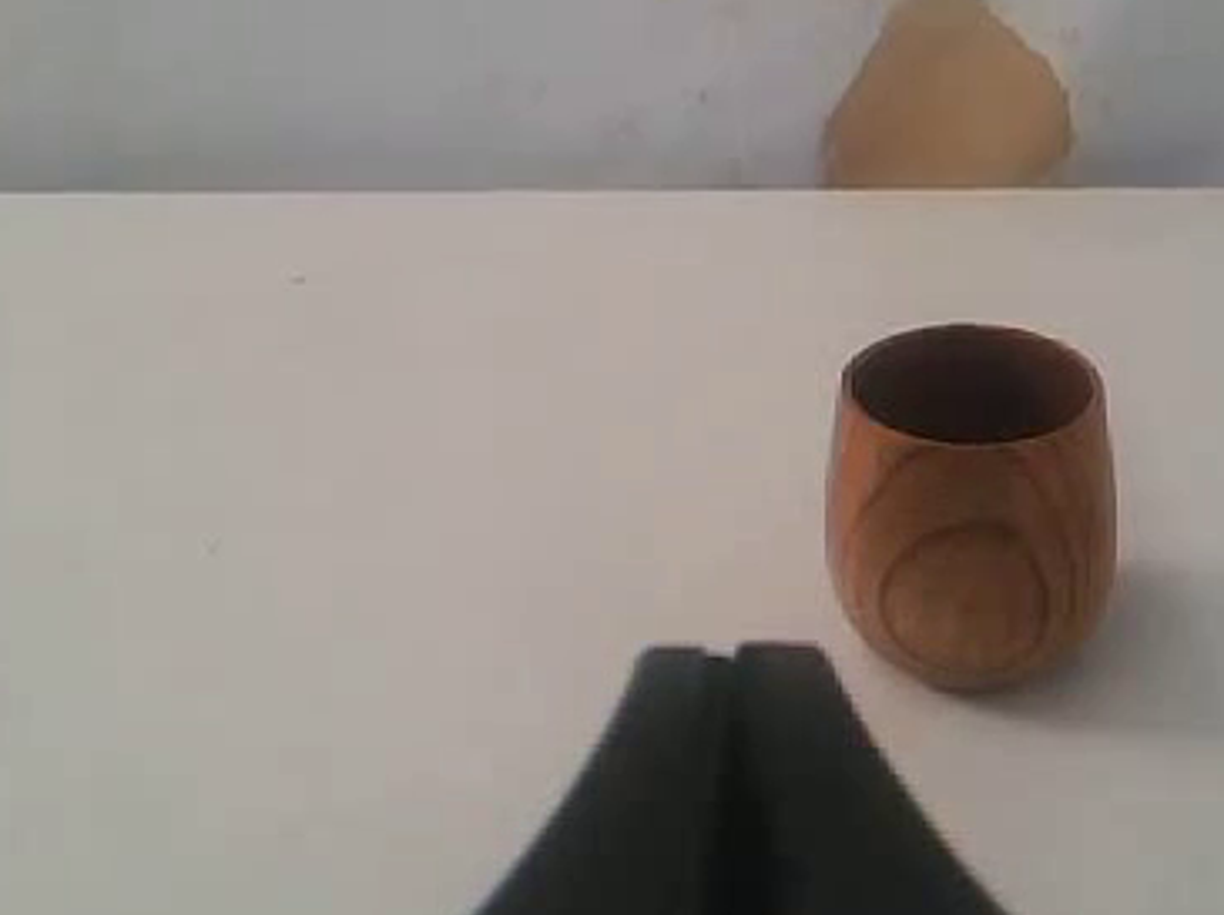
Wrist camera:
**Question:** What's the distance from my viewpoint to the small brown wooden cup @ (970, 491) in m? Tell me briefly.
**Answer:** 0.396 m.

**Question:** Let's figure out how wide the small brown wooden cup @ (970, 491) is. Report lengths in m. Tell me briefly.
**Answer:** I'd say 0.072 m.

